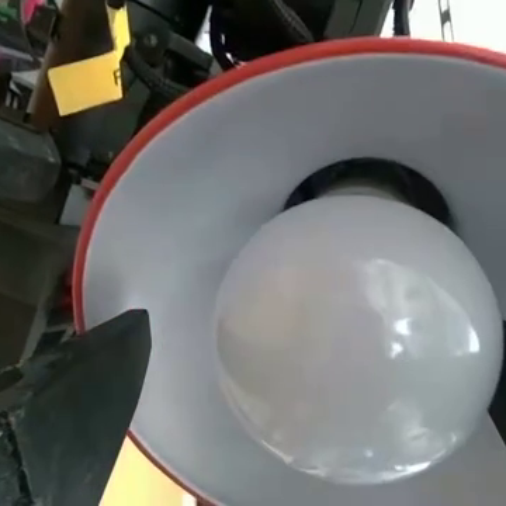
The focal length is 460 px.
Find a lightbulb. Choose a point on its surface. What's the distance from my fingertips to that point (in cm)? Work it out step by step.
Where the fingertips would meet: at (310, 332), depth ≈ 10.9 cm
Lightbulb: at (360, 321), depth ≈ 7.9 cm
Forward = object depth - fingertip depth = 7.9 - 10.9 = -3.0 cm
Right of the fingertips ≈ 0.6 cm
Down from the fingertips ≈ -0.7 cm
Total distance = √(forward² + right² + down²) = √((-3.0)² + 0.6² + (-0.7)²) = 3.1 cm
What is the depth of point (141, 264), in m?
0.114
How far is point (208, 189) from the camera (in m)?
0.108
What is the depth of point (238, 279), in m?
0.090
